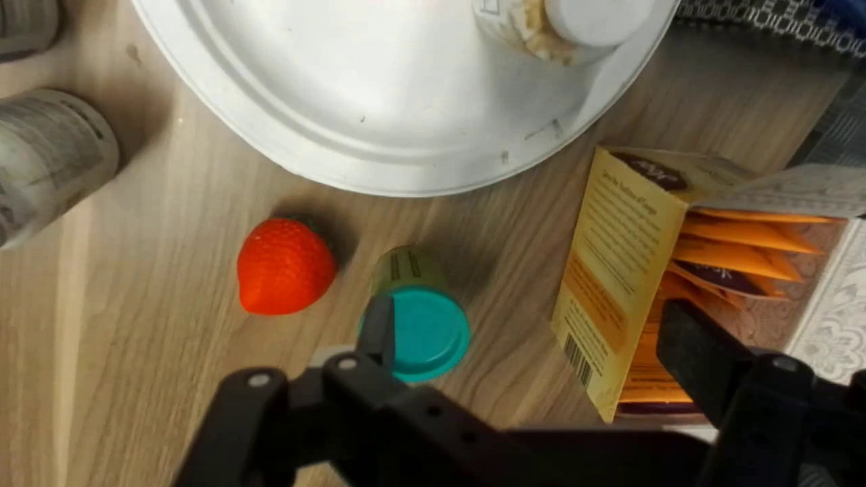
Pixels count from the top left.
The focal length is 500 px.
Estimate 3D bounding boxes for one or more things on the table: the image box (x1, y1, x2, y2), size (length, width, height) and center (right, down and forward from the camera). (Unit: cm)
red strawberry: [237, 218, 337, 315], [4.0, 3.7, 4.5], [-6.6, 0.5, 23.3] cm

